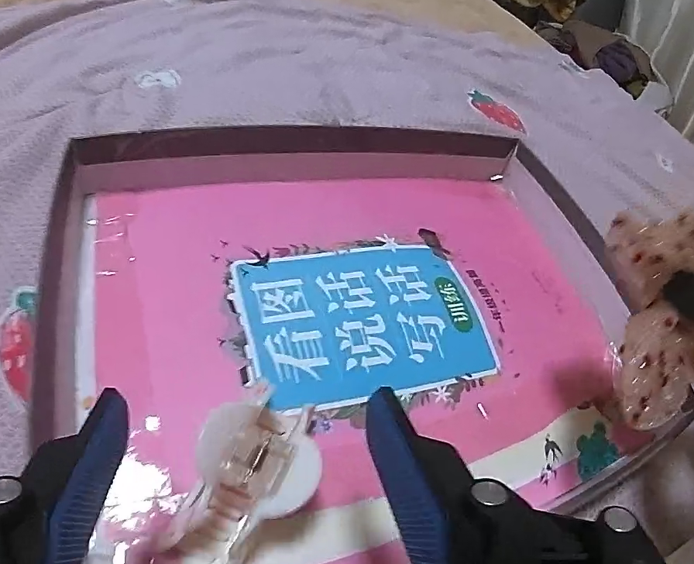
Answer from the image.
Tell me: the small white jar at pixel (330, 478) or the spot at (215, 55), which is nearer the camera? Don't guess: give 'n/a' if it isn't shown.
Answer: n/a
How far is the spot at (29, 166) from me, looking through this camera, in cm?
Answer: ~22.5 cm
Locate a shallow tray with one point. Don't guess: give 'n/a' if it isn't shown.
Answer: (55, 283)
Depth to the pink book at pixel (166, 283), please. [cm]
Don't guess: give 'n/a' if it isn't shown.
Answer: ~21.4 cm
